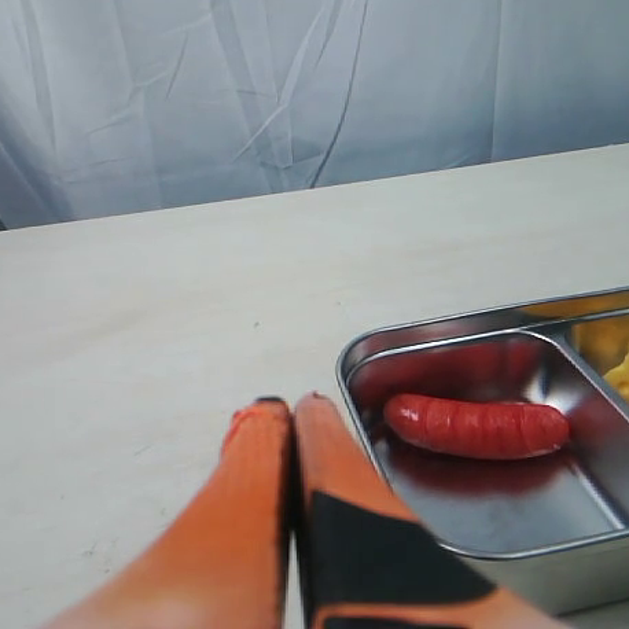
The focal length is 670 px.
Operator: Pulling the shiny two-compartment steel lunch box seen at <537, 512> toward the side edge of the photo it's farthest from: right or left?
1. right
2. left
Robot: 2.
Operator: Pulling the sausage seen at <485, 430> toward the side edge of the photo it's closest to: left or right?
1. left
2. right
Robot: 2.
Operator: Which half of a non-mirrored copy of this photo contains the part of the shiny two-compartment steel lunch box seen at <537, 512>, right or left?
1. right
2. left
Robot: 1.
